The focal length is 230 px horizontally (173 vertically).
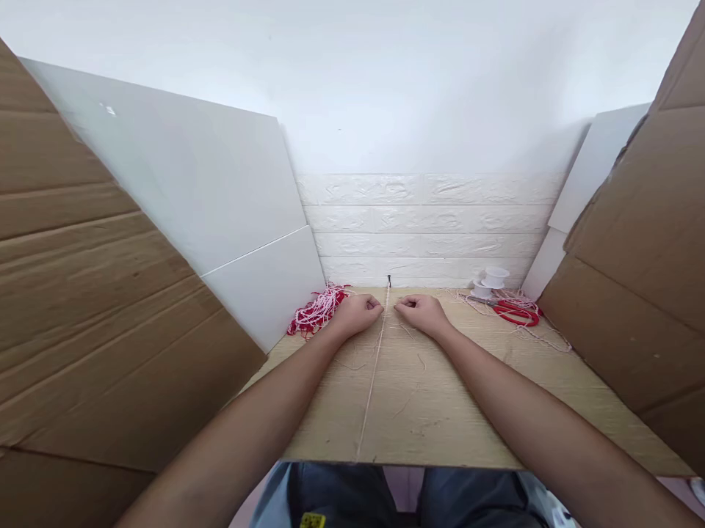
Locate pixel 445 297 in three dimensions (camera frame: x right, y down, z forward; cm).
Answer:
(22.1, 10.6, 51.9)

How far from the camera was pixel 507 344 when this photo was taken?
0.366 meters

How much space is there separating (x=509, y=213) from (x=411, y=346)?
1.255 ft

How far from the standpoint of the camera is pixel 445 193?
1.324ft

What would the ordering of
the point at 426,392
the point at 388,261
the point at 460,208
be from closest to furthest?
1. the point at 426,392
2. the point at 460,208
3. the point at 388,261

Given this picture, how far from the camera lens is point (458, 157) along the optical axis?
363 mm

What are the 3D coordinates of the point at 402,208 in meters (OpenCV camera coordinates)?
(0.100, -0.145, 0.442)

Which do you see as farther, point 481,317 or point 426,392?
point 481,317

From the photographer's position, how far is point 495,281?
46.4cm

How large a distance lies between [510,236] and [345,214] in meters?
0.351

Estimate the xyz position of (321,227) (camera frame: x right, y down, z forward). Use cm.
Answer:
(-6.0, -10.4, 51.0)

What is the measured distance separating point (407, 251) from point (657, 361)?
1.388 ft

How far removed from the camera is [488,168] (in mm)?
363

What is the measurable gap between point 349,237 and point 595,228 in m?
0.432

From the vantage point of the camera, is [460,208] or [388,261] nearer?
[460,208]

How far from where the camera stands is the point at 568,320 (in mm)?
343

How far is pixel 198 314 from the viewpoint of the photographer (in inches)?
11.90

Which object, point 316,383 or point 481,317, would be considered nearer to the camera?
point 316,383

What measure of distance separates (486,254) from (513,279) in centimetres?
11.9

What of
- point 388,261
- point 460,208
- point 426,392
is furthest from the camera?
point 388,261

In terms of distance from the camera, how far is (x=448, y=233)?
1.494ft

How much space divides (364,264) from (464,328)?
285mm

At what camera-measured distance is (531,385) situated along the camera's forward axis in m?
0.243
